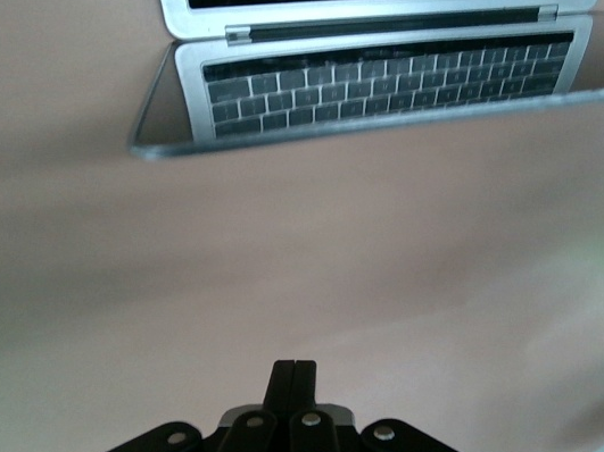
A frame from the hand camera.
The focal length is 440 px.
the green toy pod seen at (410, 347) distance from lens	green toy pod not found
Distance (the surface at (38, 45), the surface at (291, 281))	24 centimetres
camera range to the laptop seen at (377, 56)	26 centimetres
